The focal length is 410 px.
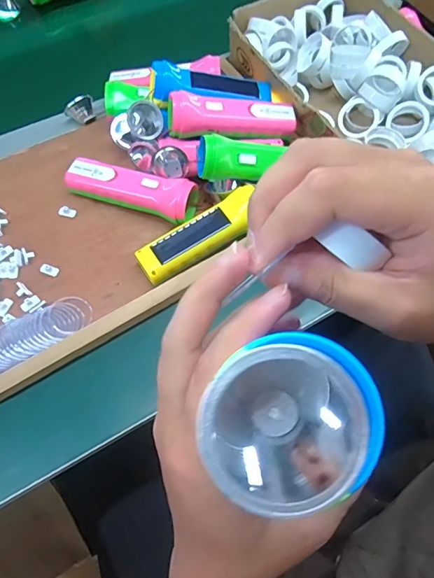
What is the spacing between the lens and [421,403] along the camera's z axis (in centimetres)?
50.3

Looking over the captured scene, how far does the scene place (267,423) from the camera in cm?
13.1

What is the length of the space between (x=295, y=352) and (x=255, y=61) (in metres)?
0.546

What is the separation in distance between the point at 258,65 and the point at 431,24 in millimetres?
332

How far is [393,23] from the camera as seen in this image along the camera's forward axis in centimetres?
60.0

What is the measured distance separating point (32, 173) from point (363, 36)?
0.499 meters

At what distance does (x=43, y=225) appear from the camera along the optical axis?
1.613ft

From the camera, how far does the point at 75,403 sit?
0.419 m

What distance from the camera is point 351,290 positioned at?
163 millimetres

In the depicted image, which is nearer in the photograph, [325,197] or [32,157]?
[325,197]

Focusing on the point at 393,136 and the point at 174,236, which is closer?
the point at 174,236

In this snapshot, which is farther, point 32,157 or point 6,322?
point 32,157

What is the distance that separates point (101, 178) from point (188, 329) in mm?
373

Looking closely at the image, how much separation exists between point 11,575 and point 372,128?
36.19 inches

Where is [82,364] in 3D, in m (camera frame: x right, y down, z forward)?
(-0.140, 0.079, 0.429)

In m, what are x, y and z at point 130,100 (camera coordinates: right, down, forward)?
(-0.113, -0.246, 0.536)

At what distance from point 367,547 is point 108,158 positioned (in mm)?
502

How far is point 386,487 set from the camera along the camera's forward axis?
0.425 m

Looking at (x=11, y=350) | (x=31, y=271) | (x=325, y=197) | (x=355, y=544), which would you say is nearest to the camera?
(x=325, y=197)

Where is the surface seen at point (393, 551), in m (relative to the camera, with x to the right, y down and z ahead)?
(0.131, 0.195, 0.306)

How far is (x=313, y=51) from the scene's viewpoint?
58.0cm

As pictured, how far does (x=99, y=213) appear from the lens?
50.3 centimetres

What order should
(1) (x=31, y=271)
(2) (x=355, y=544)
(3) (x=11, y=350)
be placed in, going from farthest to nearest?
(1) (x=31, y=271)
(3) (x=11, y=350)
(2) (x=355, y=544)
